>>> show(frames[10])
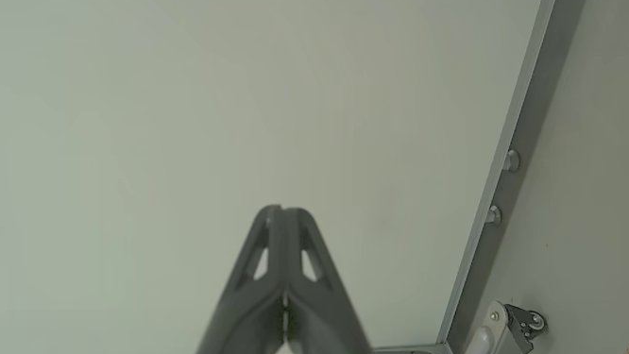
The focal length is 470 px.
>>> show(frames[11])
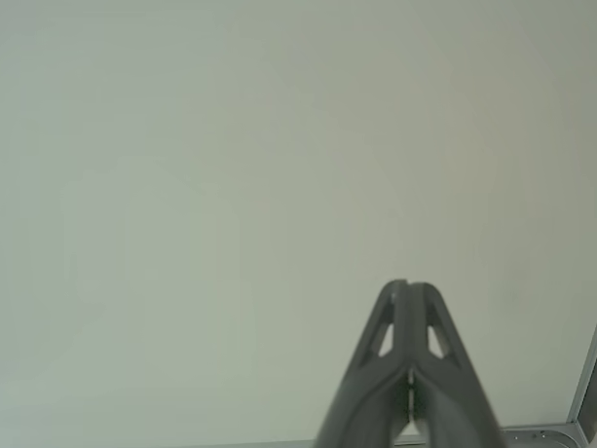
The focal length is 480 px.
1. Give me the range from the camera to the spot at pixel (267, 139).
0.637 m.
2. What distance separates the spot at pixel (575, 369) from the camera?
0.769 m.
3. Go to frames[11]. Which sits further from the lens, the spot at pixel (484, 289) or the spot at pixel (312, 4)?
The spot at pixel (484, 289).
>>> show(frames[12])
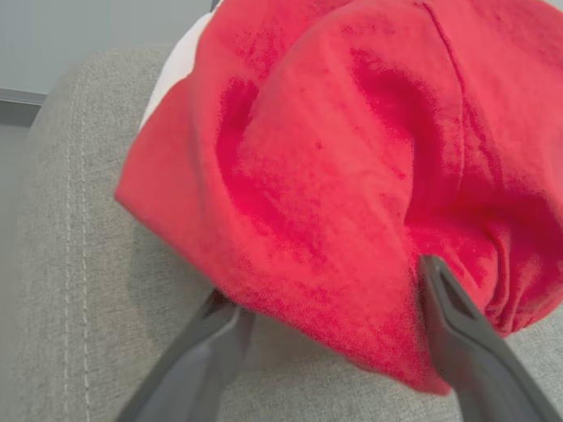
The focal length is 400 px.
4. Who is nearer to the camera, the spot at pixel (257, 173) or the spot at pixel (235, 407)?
The spot at pixel (257, 173).
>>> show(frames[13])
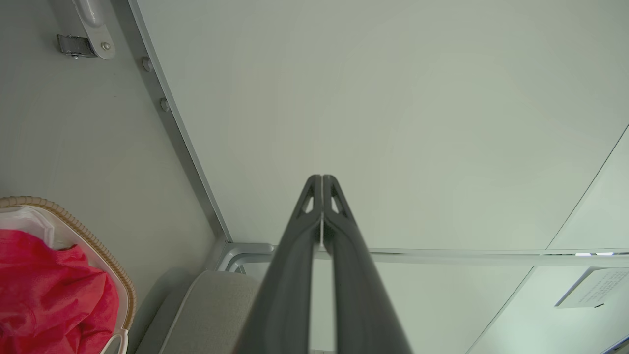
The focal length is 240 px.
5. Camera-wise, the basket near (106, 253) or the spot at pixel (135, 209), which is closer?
The basket near (106, 253).
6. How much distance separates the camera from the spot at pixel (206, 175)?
0.732 m.
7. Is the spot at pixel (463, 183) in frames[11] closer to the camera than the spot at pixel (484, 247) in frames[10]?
Yes.
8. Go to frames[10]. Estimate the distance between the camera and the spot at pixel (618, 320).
0.621 m.
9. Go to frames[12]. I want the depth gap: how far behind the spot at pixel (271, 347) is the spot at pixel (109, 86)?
0.107 m.
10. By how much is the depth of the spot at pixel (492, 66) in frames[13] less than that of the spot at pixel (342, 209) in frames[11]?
0.201 m.
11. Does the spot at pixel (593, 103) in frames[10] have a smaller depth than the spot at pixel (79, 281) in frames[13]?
No.
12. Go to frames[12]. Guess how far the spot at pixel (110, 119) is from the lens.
0.240 m.
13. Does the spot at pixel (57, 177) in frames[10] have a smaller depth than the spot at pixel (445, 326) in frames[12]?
No.
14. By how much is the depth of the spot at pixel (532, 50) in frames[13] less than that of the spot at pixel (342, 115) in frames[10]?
0.232 m.
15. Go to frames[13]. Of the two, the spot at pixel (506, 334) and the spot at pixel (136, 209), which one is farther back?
The spot at pixel (506, 334).
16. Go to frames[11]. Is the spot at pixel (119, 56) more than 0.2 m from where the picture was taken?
Yes.
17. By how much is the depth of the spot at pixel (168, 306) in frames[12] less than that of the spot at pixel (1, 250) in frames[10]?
0.504 m.
